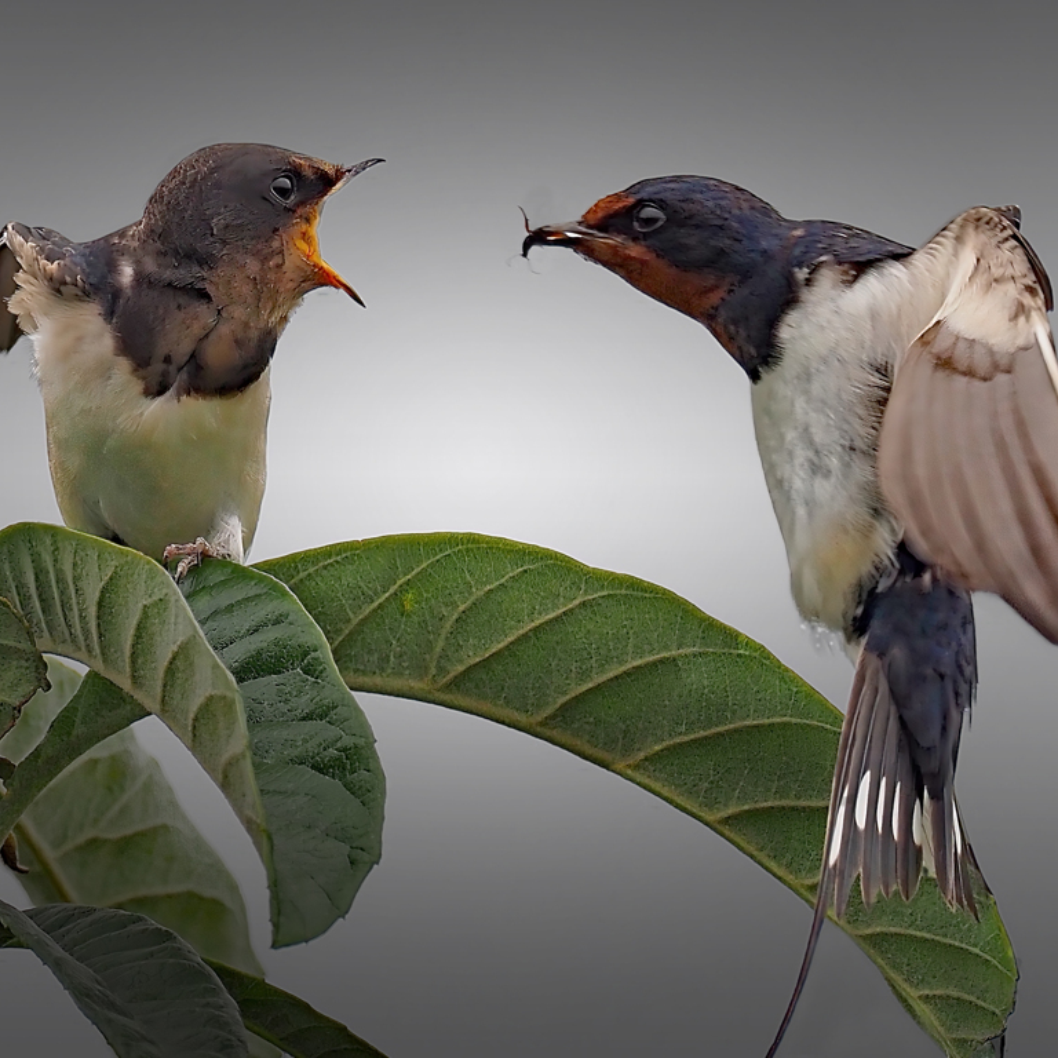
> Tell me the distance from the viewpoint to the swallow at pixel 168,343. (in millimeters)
350
